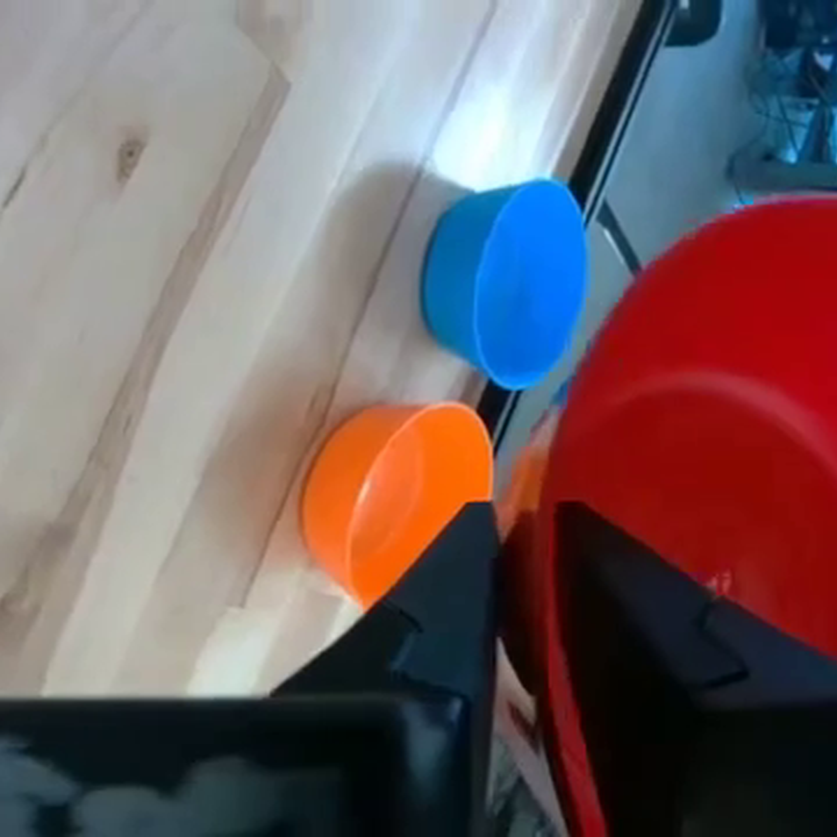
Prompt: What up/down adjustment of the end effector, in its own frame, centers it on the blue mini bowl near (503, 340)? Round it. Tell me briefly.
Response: Shift 6 centimetres down.

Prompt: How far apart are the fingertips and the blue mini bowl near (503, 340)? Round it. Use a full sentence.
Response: Measured from the fingertips, the blue mini bowl near (503, 340) is 36 centimetres away.

